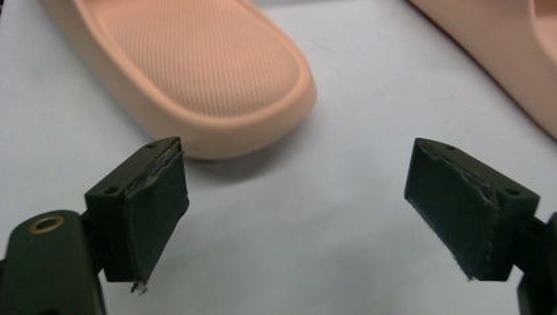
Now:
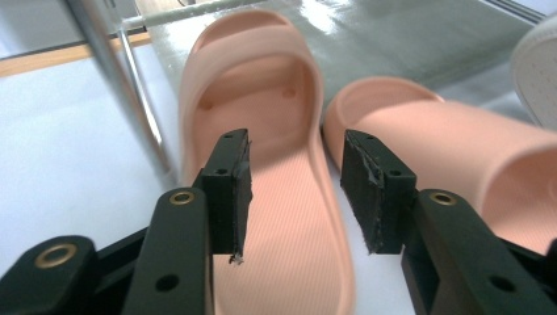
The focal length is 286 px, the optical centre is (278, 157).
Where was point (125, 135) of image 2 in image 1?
out of view
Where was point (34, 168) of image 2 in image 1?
out of view
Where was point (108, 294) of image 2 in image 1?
on the gripper
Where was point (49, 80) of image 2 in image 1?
out of view
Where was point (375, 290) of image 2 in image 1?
[424, 54]
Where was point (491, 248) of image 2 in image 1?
on the gripper
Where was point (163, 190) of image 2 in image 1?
out of view
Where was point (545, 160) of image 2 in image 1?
out of view
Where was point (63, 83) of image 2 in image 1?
out of view
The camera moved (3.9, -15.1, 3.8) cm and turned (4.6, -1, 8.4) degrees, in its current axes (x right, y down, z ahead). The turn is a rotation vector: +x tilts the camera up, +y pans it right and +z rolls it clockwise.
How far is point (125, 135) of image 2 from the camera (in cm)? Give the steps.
Match in image 1: out of view, so can't triangulate
Depth ~ 24.1 cm
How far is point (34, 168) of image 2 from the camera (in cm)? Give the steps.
Match in image 1: out of view, so can't triangulate
Depth ~ 22.0 cm
